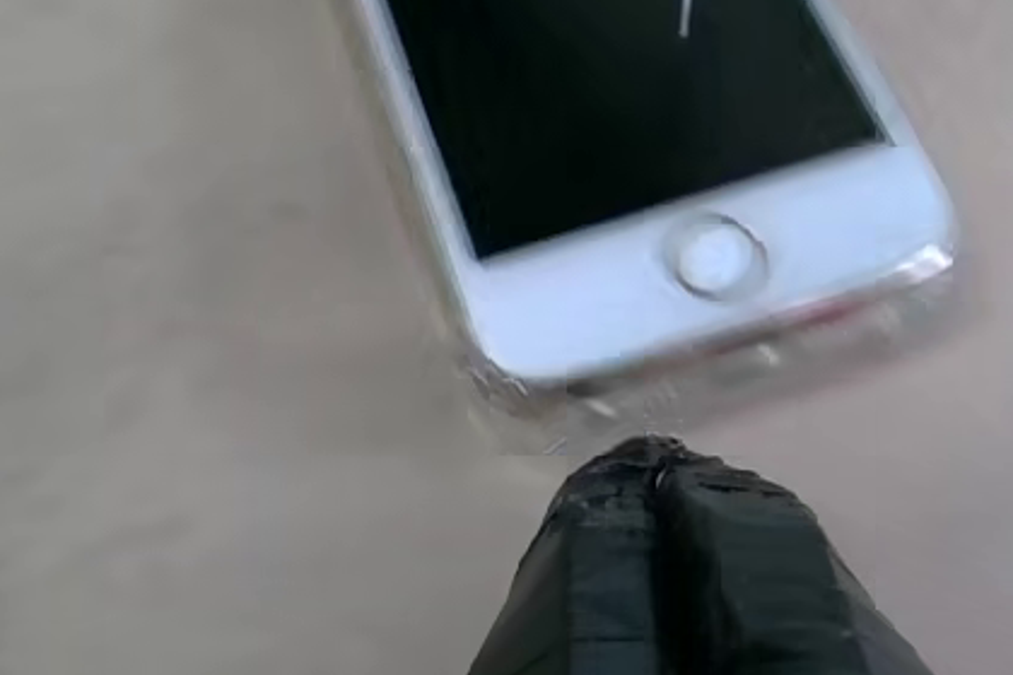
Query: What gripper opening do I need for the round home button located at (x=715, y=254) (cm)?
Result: 1.1
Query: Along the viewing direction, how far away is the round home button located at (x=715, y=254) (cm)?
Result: 10.7
